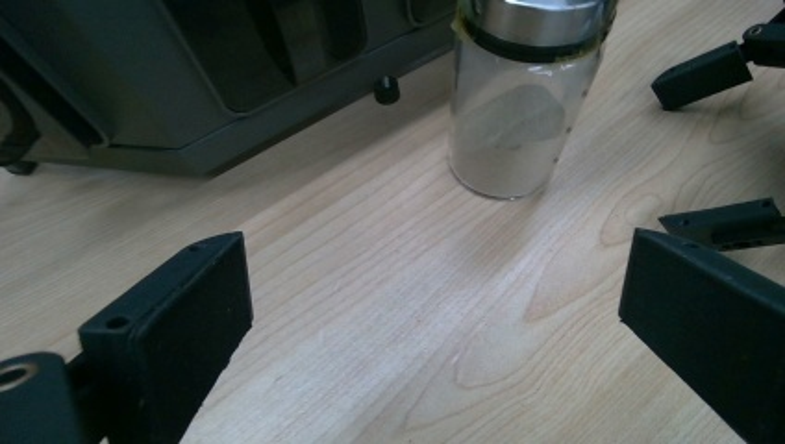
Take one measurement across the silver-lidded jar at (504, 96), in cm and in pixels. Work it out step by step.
Real span ≈ 5.0 cm
Endpoints: (454, 94), (581, 100)
Apparent span = √((581 - 454)² + (100 - 94)²) = 127 px
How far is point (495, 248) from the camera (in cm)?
19.3
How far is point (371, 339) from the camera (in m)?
0.17
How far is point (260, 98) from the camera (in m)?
0.20
